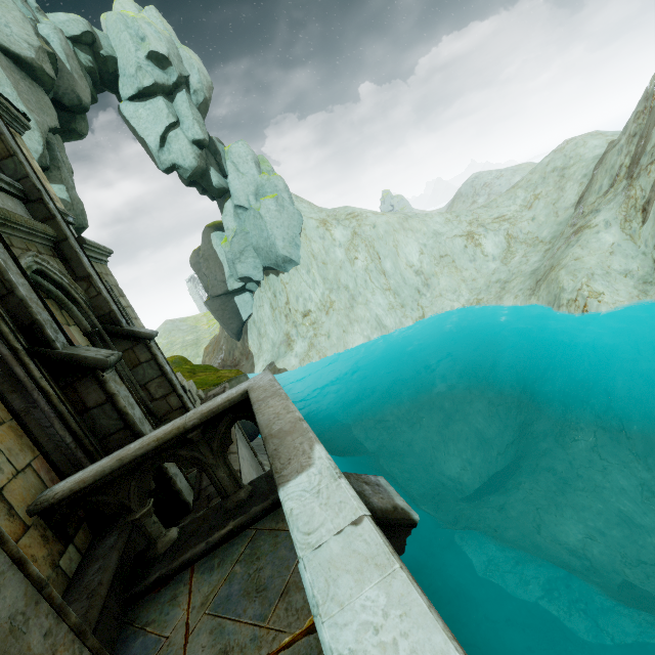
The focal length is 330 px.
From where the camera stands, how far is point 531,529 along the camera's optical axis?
43.1 ft

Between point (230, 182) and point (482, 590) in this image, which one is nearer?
point (482, 590)

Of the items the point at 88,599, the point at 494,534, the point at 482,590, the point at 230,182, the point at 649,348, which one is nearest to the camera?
the point at 88,599

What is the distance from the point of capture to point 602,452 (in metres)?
14.8

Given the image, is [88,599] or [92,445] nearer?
[88,599]

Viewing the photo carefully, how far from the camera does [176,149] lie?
24.2 meters

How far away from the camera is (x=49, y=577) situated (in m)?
3.33

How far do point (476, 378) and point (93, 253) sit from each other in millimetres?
21600

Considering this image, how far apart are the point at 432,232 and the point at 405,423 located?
15.5 meters

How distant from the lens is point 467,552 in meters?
11.9

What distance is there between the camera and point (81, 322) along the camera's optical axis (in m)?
6.79

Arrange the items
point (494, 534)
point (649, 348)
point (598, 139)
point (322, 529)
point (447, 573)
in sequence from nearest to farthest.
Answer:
1. point (322, 529)
2. point (447, 573)
3. point (494, 534)
4. point (649, 348)
5. point (598, 139)

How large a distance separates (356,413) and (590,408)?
13973 mm

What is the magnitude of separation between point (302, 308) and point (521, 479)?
784 inches

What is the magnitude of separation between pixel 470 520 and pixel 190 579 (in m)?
14.6

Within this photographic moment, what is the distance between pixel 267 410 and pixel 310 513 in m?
1.55

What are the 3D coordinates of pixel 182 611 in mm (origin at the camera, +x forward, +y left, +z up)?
(3193, 1412, -2769)

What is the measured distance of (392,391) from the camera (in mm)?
24438

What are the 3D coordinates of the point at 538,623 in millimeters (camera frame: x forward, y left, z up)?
(9266, -5979, -8382)

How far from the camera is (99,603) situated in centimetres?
312

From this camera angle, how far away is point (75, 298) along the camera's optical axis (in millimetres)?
6664

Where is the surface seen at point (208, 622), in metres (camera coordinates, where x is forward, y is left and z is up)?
(2.96, 1.08, -2.67)

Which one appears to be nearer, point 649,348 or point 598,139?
point 649,348
